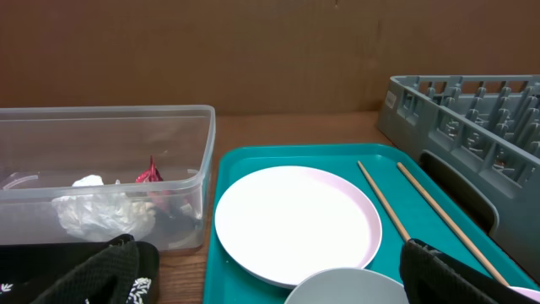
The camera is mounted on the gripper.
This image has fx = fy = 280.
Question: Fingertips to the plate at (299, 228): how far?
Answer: 22.9 centimeters, roughly.

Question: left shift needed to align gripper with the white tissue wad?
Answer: Yes

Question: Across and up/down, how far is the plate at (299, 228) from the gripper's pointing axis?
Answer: Go 3.3 centimeters right and 14.5 centimeters down.

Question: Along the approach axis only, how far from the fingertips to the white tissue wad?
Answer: Looks like 12.3 centimeters.

